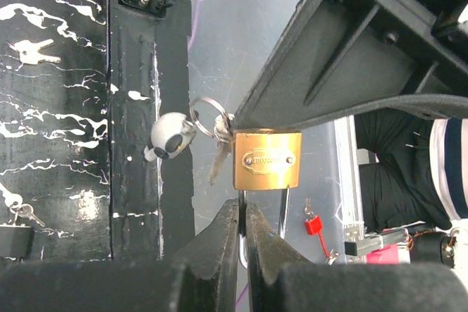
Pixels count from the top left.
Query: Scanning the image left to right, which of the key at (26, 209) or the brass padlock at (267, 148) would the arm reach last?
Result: the brass padlock
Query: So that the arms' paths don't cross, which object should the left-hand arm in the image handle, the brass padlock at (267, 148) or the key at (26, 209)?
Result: the key
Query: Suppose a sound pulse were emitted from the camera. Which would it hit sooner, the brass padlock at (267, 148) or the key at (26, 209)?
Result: the brass padlock
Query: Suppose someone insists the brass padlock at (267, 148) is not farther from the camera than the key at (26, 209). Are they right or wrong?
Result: right
